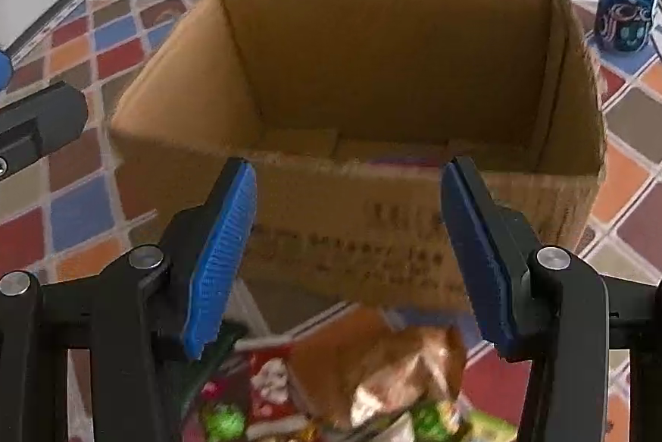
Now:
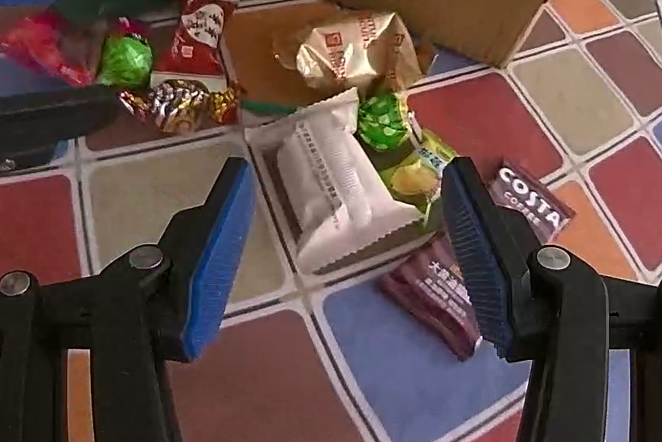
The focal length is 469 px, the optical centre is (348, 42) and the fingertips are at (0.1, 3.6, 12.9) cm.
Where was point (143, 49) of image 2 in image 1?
[233, 419]
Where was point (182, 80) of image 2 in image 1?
[272, 434]
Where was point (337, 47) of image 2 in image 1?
[381, 393]
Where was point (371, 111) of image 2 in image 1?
[422, 425]
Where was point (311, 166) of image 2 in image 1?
out of view
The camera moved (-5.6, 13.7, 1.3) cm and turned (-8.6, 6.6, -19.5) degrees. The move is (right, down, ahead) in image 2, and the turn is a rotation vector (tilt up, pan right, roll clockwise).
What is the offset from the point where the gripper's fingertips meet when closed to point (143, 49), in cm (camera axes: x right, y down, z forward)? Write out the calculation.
Match in image 1: (233, 419)
Lens distortion: too large to triangulate
Estimated depth ≈ 19.1 cm
Right of the camera ≈ -9.0 cm
Down from the camera ≈ 0.3 cm
From the fingertips = (right, down, depth) - fingertips = (-9.0, 0.3, 19.1) - (0.1, 3.6, 12.9) = (-9.1, -3.3, 6.2) cm
Would the fingertips close on that exact spot? no
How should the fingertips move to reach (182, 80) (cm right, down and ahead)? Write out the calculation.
Match in image 1: (272, 434)
Lens distortion: too large to triangulate
Estimated depth ≈ 18.4 cm
Right of the camera ≈ -6.8 cm
Down from the camera ≈ 1.6 cm
From the fingertips = (right, down, depth) - fingertips = (-6.8, 1.6, 18.4) - (0.1, 3.6, 12.9) = (-6.9, -2.0, 5.5) cm
Would the fingertips close on that exact spot? no
